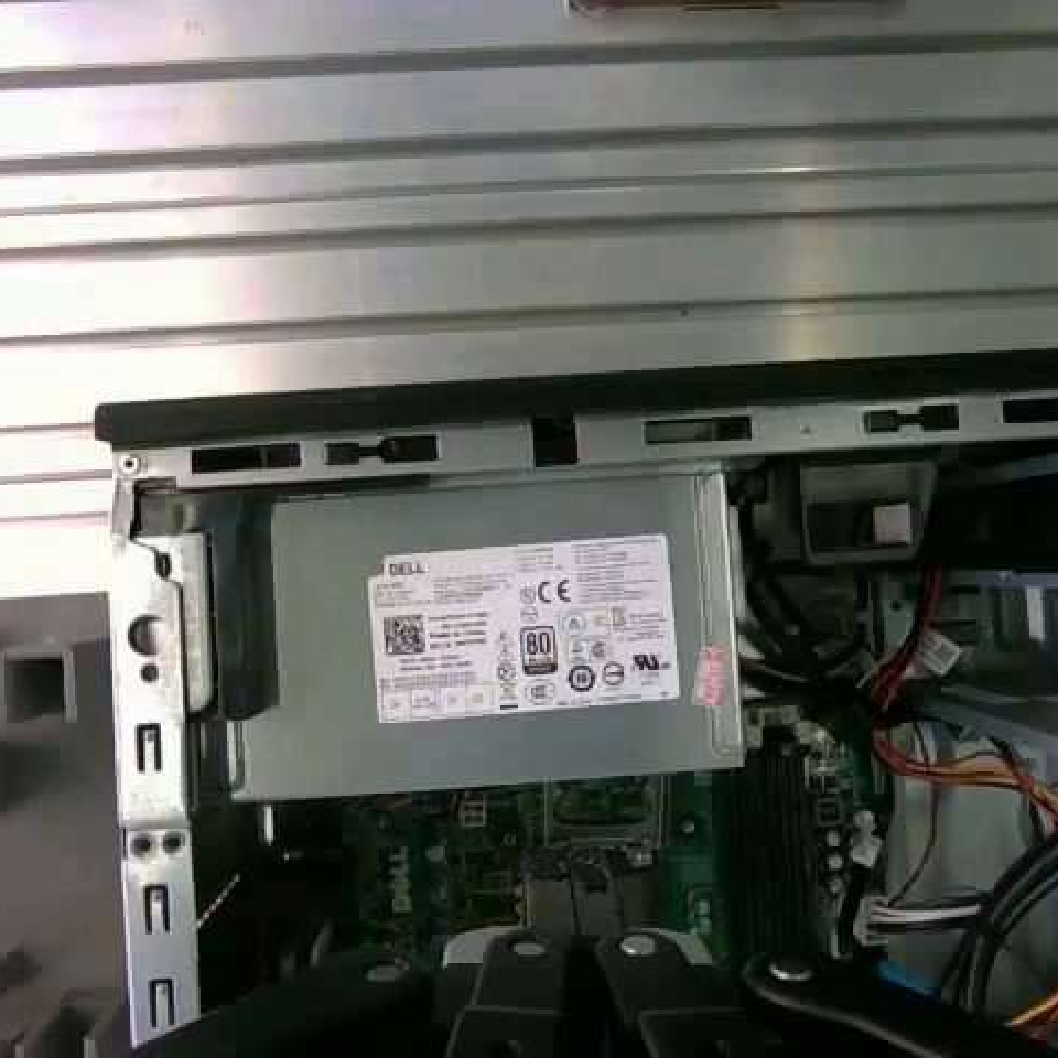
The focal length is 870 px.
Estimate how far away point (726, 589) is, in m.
0.22
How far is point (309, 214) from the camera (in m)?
0.38
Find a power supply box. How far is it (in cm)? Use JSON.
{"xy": [477, 640], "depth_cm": 22.2}
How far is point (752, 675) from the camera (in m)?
0.36
